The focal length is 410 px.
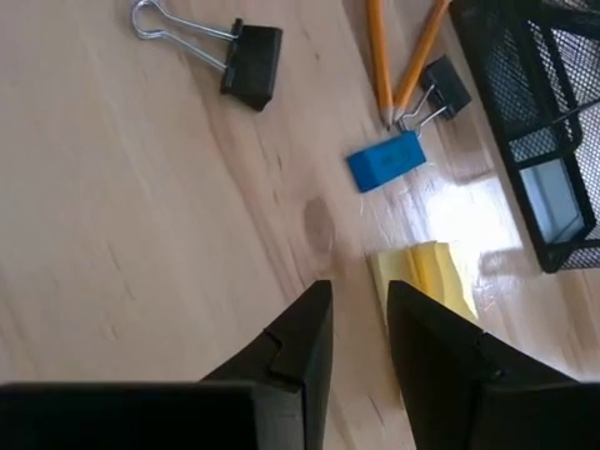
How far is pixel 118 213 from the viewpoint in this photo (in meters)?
0.136

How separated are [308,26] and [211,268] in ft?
0.414

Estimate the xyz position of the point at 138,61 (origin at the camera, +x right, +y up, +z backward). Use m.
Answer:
(-0.058, 0.058, -0.149)

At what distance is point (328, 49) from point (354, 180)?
2.65 inches

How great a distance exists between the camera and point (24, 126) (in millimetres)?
127

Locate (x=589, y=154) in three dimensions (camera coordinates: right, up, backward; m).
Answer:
(0.266, 0.065, -0.353)

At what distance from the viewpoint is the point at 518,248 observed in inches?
10.63

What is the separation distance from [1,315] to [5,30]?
85mm

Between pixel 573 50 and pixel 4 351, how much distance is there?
1.095 ft

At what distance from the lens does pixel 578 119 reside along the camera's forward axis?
0.254 metres

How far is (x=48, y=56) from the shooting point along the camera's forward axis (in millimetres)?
133

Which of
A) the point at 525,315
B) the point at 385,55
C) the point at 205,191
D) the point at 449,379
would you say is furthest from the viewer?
the point at 525,315

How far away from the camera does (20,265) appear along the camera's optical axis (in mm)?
120

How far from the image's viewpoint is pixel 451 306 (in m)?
0.169

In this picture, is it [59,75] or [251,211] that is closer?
[59,75]

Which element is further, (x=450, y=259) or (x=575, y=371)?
(x=575, y=371)

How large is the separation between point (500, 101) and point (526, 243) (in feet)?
0.331

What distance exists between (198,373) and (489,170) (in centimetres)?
22.3

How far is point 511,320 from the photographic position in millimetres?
251

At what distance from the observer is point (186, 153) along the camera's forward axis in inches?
6.01

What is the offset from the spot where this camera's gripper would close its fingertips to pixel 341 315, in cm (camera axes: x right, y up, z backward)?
(0.0, -2.1, -7.0)

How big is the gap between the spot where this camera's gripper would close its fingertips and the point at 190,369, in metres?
0.070

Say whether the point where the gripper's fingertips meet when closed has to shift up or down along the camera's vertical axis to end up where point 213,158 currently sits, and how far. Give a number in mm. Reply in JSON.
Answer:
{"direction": "up", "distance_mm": 44}

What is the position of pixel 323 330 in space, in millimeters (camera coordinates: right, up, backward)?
(5, -20, -77)

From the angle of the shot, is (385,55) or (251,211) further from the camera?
(385,55)

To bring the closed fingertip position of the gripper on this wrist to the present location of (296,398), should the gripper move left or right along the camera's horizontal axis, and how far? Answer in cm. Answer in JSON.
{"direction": "left", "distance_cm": 1.9}

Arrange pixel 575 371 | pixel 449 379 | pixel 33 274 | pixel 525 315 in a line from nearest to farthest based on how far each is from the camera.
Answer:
pixel 449 379 < pixel 33 274 < pixel 525 315 < pixel 575 371
